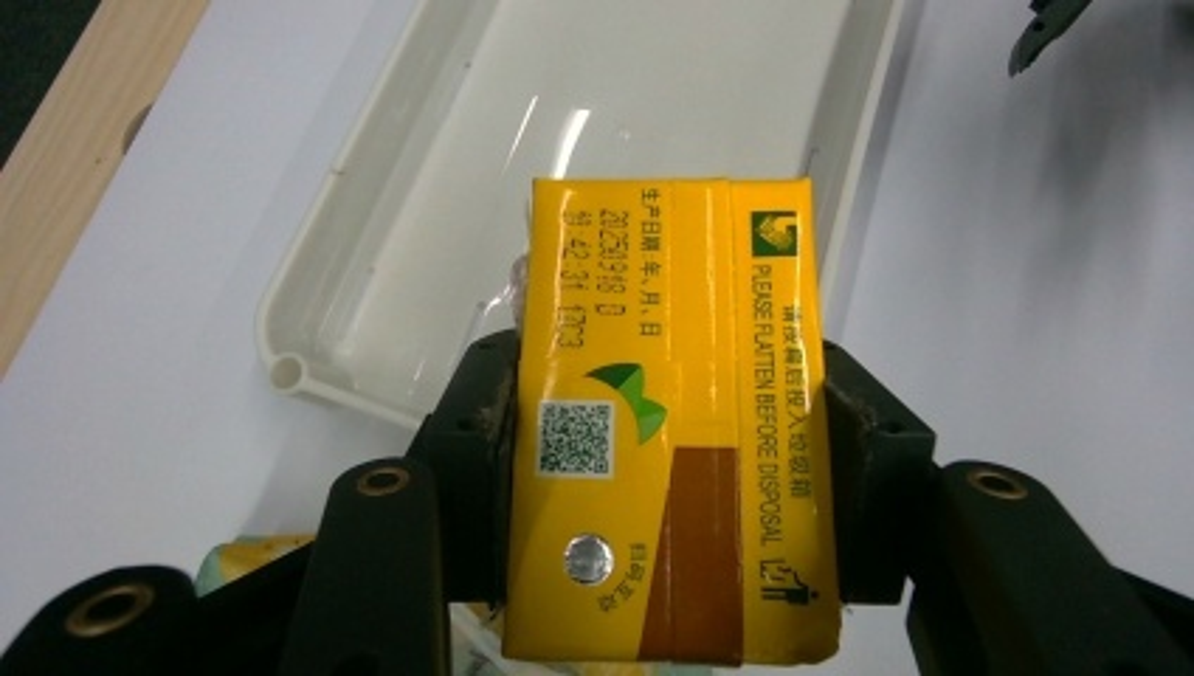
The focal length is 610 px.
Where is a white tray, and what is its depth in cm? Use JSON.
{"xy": [564, 88], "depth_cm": 29.7}
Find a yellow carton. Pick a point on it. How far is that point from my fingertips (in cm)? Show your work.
Where the fingertips would meet: pixel (649, 378), depth ≈ 11.4 cm
Yellow carton: pixel (674, 567), depth ≈ 7.7 cm
Ahead = object depth - fingertip depth = 7.7 - 11.4 = -3.7 cm
Right of the fingertips ≈ 0.0 cm
Down from the fingertips ≈ 2.2 cm
Straight-line distance = √(ahead² + right² + down²) = √((-3.7)² + 0.0² + 2.2²) = 4.3 cm
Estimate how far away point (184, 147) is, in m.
0.307
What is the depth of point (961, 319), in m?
0.255
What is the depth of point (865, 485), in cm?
7.3
